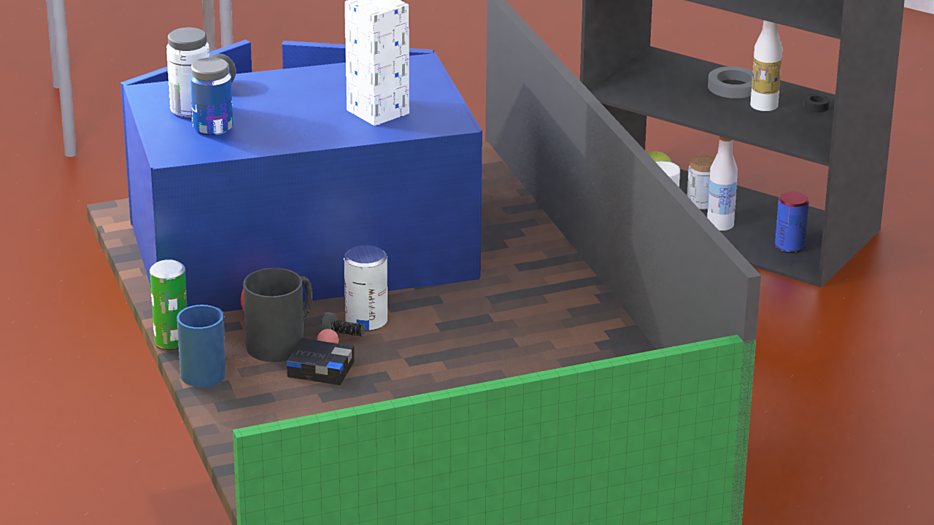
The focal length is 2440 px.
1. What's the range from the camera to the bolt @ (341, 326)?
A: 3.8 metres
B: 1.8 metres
A
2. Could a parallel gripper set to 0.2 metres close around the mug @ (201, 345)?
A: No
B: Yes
B
